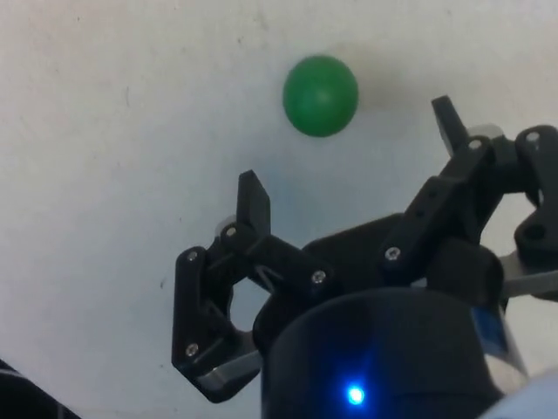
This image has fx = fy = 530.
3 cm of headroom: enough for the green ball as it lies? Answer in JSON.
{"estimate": false}
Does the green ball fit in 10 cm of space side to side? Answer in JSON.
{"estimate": true}
